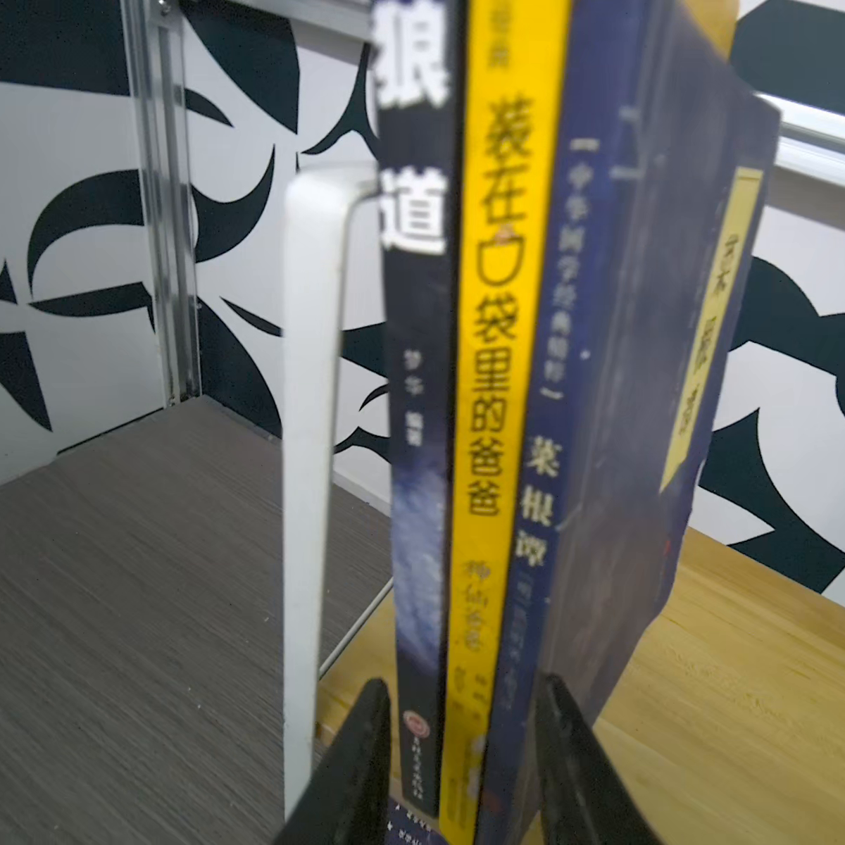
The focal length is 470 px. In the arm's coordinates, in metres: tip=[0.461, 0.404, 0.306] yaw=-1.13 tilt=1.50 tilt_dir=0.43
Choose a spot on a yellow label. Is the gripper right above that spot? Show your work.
Yellow label: pixel (517, 30)
Where the gripper would land: (478, 696)
Error right in the image ≈ -0.018 m (measured parallel to the ground, though from here the point appears right of the landing spot)
Error up in the image ≈ 0.014 m
Image right, in the arm's axes = (cos(yaw), sin(yaw)) = (cos(-1.13), sin(-1.13)) = (0.427, -0.904)
Image up, in the arm's axes = (-sin(yaw), cos(yaw)) = (0.904, 0.427)
Move = error right × image right + error up × image up = -0.018 × (0.427, -0.904) + 0.014 × (0.904, 0.427) = (0.005, 0.022) m
Goal = tip + move = (0.461, 0.404) + (0.005, 0.022) = (0.466, 0.426) m
Length of the move = √(0.005² + 0.022²) = 0.023 m
Lined up (within 0.02 m)? 0.023 ≥ 0.02, so no
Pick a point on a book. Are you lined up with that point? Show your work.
Book: pixel (418, 30)
Where the gripper would land: (478, 696)
Error right in the image ≈ -0.029 m
Error up in the image ≈ 0.017 m
Image right, in the arm's axes = (cos(yaw), sin(yaw)) = (cos(-1.13), sin(-1.13)) = (0.427, -0.904)
Image up, in the arm's axes = (-sin(yaw), cos(yaw)) = (0.904, 0.427)
Move = error right × image right + error up × image up = -0.029 × (0.427, -0.904) + 0.017 × (0.904, 0.427) = (0.003, 0.033) m
Goal = tip + move = (0.461, 0.404) + (0.003, 0.033) = (0.464, 0.437) m
Length of the move = √(0.003² + 0.033²) = 0.033 m
Lined up (within 0.02 m)? 0.033 ≥ 0.02, so no
